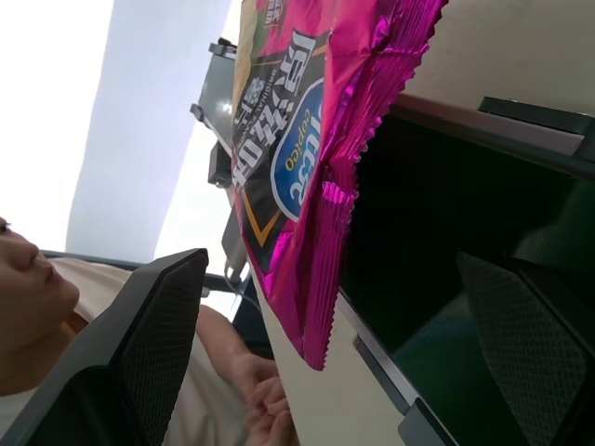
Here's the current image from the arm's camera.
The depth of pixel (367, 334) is 0.143 m.
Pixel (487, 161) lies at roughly 0.108 m from the camera.
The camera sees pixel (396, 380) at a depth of 0.128 m.
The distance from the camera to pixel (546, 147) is 0.095 m.
